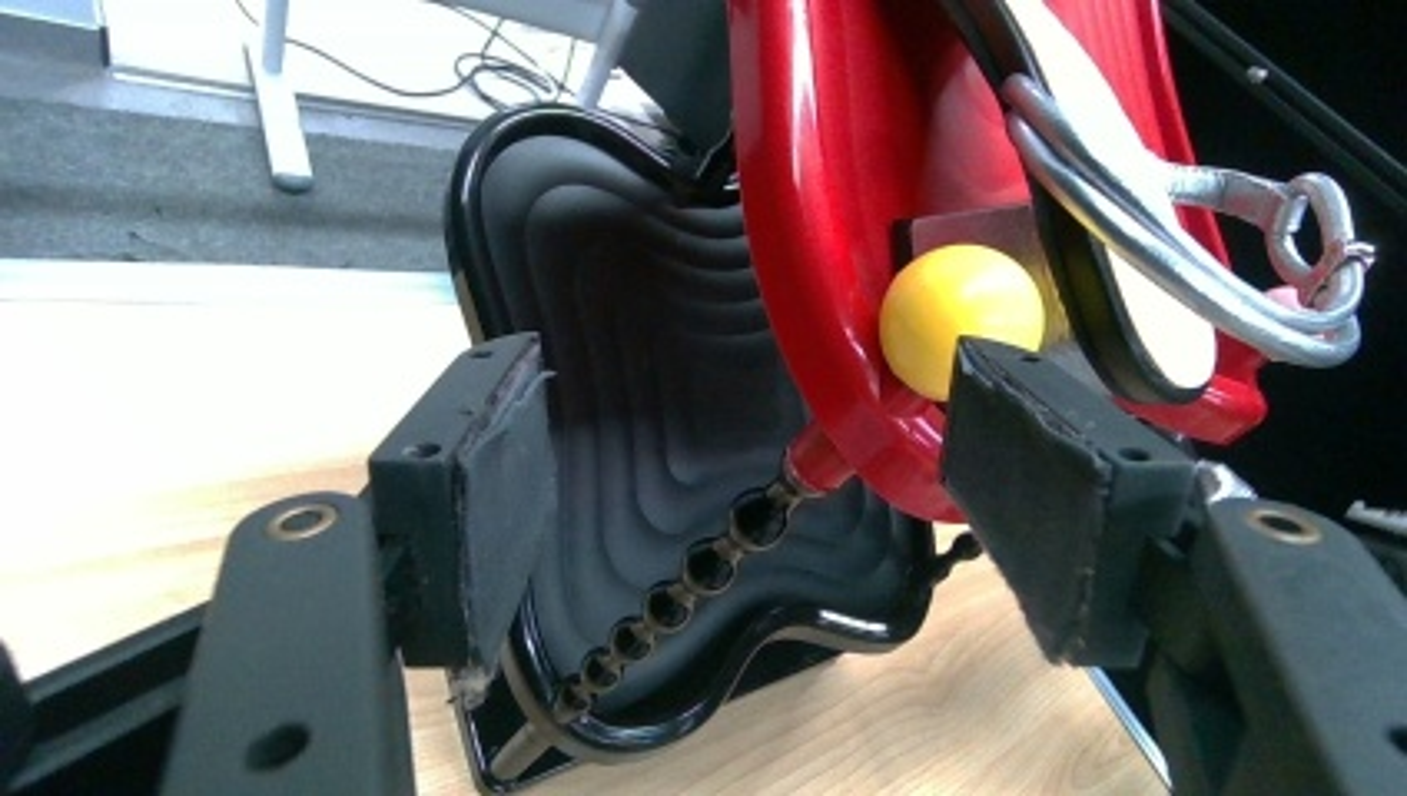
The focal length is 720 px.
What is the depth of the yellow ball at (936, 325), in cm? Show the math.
Actual size ≈ 3.1 cm
Edge pixels: (886, 353), (1028, 275)
Size in the image = sqrt((1028 - 886)^2 + (353 - 275)^2) = 162 px
Distance from the camera = focal length * actual size / size in the image = 720 * 3.1 / 162 = 13.8 cm
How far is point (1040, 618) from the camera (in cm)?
8.5
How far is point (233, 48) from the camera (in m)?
1.564
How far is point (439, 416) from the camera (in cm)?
8.0
